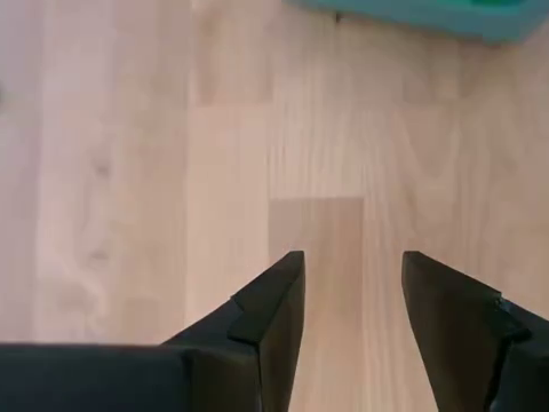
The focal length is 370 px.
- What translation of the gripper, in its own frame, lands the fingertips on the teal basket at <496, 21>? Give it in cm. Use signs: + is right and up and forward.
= [6.5, 7.7, 8.0]
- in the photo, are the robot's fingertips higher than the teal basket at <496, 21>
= no
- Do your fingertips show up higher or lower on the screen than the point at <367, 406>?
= higher
